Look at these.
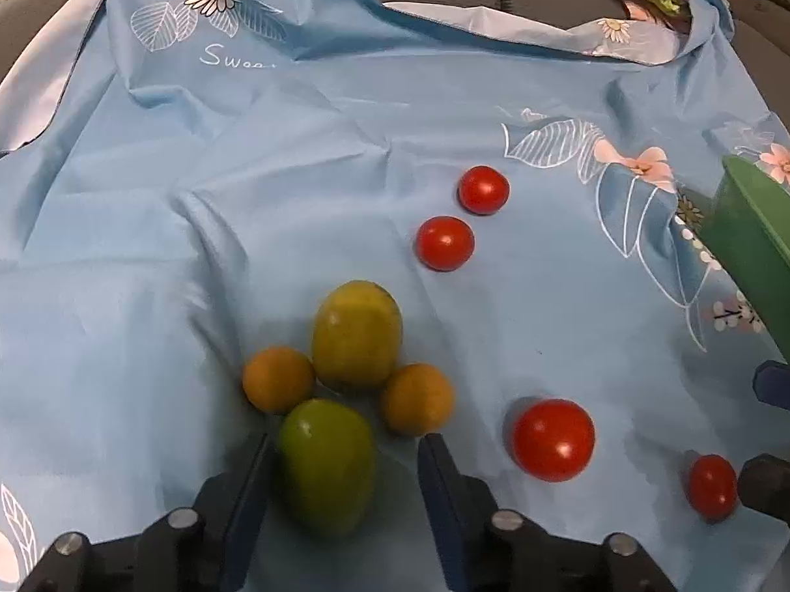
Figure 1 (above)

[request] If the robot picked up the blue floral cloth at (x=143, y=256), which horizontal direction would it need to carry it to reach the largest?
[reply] right
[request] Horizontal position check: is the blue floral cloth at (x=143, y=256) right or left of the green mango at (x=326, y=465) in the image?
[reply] left
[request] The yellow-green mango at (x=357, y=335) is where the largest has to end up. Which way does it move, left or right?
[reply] left
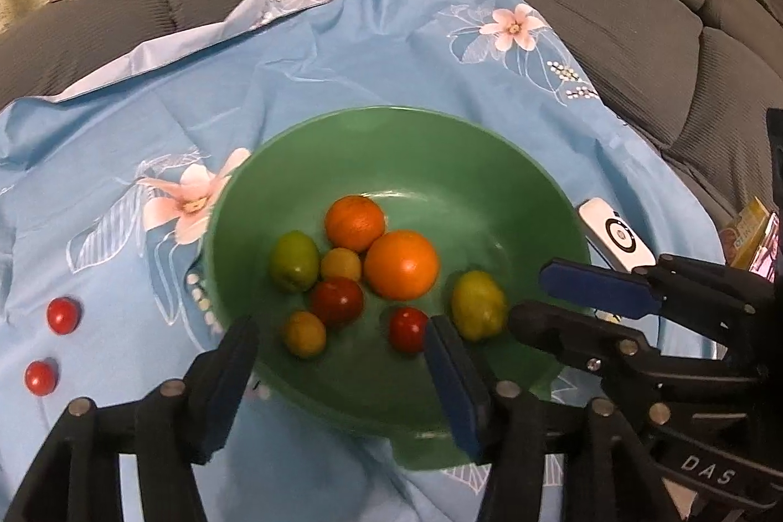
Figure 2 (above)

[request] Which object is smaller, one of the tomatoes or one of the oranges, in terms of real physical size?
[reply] tomatoes
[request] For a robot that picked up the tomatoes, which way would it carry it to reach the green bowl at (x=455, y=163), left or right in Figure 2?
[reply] right
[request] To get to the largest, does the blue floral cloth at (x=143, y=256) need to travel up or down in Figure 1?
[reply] down
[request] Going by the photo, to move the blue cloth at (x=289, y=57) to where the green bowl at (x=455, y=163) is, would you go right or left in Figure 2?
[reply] right
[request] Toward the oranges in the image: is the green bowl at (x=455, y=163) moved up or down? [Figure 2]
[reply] down
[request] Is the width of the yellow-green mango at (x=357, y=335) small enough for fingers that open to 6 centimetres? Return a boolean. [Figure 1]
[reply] true
